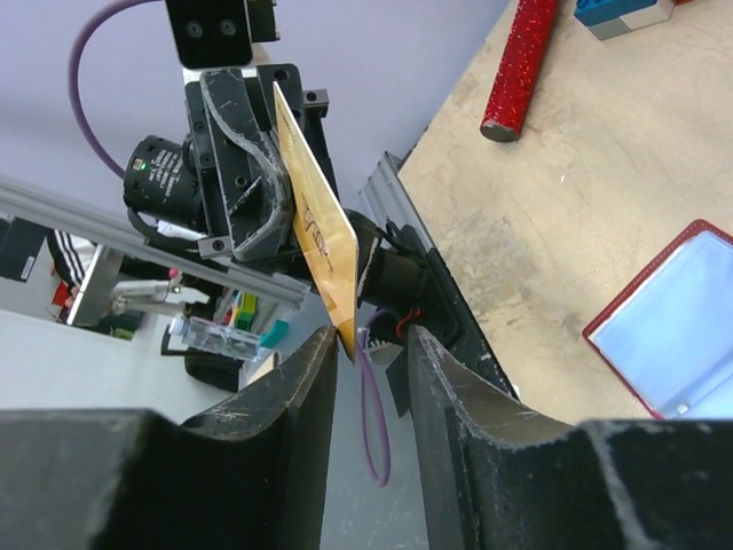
For this image, determine the depth of the spot at (341, 67).
1: 93.0 cm 2: 61.7 cm
2: 61.7 cm

Range to the spot at (197, 301)?
1: 515.9 cm 2: 163.0 cm 3: 289.9 cm
2: 163.0 cm

Compute the depth of the spot at (268, 249) in camera coordinates.
1: 21.7 cm 2: 15.5 cm
1: 21.7 cm

Does the camera see the spot at (418, 70) at a greater distance than the spot at (182, 201)?
1: No 2: Yes
2: Yes

Which sits in front relative to the camera, the spot at (198, 389) or the spot at (609, 118)?
1: the spot at (198, 389) 2: the spot at (609, 118)
2: the spot at (609, 118)

How much is the distance from the spot at (198, 389) to the spot at (182, 201)?
1: 187.1 cm 2: 290.5 cm
2: 290.5 cm

